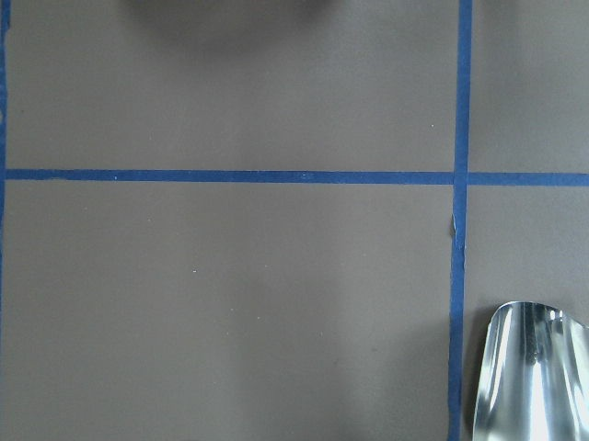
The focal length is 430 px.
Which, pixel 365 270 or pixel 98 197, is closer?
pixel 365 270

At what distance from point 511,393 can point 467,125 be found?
0.207m

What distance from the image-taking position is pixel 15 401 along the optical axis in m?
0.384

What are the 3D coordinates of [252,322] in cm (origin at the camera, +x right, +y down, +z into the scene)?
(-3.6, 8.6, 35.6)

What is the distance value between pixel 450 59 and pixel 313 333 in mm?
245

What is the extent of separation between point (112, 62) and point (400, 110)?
0.250 meters

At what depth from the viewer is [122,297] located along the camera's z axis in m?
0.370

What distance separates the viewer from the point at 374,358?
0.344 metres

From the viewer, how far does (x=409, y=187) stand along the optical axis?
339mm

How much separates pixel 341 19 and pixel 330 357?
0.905 feet

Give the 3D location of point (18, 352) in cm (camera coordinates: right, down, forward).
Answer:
(-25.0, 12.1, 38.3)

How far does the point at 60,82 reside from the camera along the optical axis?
0.377m

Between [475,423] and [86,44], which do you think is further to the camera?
[86,44]

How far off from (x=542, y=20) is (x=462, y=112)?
0.091m

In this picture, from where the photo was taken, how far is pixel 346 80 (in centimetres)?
34.5

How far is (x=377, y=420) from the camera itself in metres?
0.344

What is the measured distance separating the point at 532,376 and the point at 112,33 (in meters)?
0.440

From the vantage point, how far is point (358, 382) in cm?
34.5

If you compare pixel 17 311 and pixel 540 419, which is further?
pixel 17 311

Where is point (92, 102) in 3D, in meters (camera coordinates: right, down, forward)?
(-0.178, -0.103, 0.373)

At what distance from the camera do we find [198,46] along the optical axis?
36.1cm
